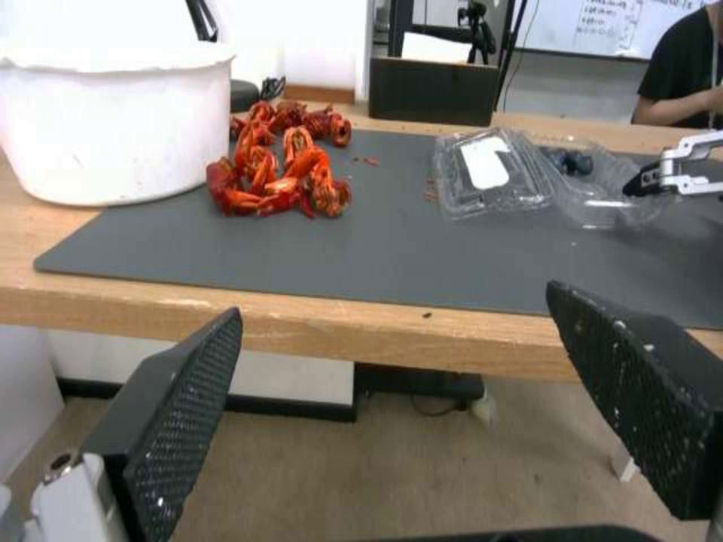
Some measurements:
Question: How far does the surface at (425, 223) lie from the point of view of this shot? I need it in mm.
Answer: 329 mm

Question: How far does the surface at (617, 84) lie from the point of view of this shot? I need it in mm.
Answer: 2728 mm

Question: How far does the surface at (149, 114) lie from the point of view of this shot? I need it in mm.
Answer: 292 mm

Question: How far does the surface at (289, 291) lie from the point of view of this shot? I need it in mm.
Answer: 240 mm

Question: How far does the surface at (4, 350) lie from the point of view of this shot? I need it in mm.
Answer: 966 mm

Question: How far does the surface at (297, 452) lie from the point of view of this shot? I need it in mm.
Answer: 1080 mm

